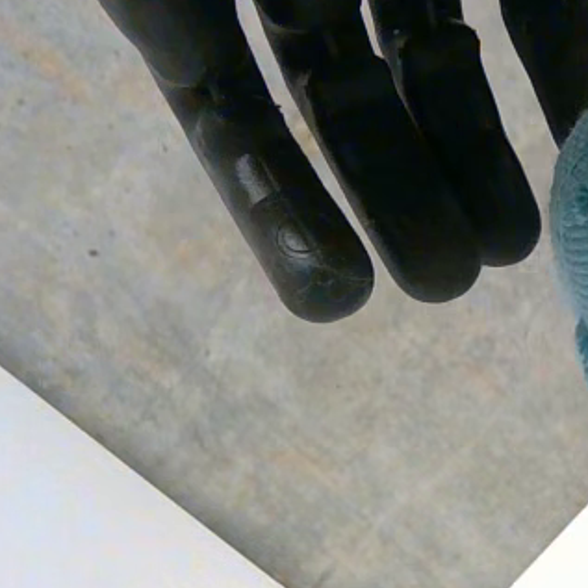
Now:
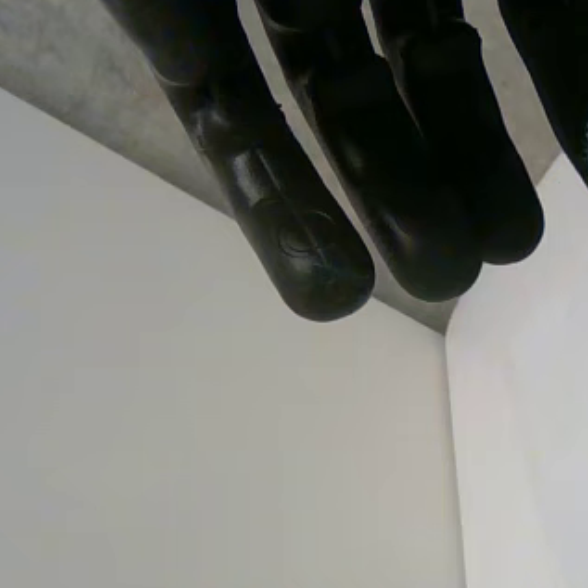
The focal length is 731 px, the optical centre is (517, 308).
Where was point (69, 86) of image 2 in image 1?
[157, 446]
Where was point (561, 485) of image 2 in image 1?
out of view
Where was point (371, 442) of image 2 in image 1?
out of view
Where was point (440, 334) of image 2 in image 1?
out of view
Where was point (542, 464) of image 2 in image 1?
out of view
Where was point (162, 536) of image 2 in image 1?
out of view
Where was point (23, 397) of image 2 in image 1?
out of view
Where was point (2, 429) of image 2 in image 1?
out of view
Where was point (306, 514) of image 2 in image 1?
out of view
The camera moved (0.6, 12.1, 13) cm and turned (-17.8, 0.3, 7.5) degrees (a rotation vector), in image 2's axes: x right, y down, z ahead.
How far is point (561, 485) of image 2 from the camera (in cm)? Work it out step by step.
Same point in image 1: out of view, so can't triangulate
Depth by eye ≈ 33.9 cm
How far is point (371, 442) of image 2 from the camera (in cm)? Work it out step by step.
Same point in image 1: out of view, so can't triangulate
Depth by eye ≈ 43.6 cm
